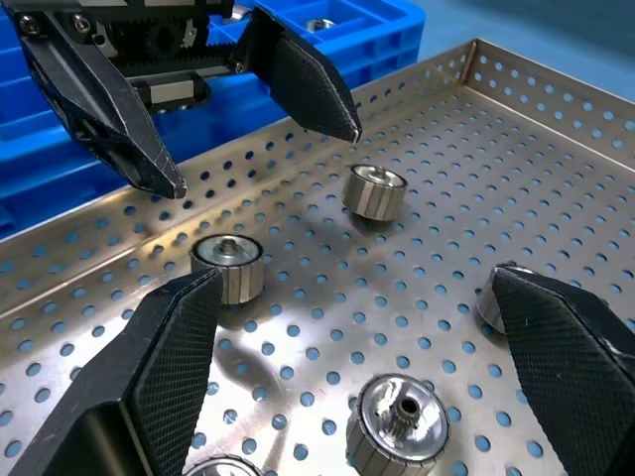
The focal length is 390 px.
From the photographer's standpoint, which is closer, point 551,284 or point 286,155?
point 551,284

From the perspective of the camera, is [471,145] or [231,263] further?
[471,145]

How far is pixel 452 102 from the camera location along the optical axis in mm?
328

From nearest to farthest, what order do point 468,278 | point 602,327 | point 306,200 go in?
point 602,327 → point 468,278 → point 306,200

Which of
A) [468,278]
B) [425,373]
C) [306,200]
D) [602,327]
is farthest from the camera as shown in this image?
[306,200]

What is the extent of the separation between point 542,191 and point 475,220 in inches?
2.32

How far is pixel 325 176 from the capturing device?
0.870 ft

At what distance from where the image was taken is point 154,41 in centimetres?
14.3

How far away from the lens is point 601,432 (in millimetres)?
62

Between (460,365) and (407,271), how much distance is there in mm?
57

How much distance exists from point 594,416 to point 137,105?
13.0cm

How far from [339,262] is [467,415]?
0.10 meters

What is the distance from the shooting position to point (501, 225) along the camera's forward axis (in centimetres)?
23.8

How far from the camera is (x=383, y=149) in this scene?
0.29 m

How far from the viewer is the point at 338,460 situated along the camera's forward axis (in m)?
0.15

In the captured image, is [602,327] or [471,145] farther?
[471,145]

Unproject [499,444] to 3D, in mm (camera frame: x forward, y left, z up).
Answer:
(158, -77, -85)

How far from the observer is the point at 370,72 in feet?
0.97

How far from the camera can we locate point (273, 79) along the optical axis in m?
0.17

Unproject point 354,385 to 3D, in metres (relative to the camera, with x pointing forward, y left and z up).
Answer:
(0.175, -0.018, -0.066)

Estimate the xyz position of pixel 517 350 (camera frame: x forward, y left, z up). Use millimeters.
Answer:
(88, -47, -26)

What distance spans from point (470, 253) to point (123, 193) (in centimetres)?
19.1

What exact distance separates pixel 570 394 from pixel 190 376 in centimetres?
7.1
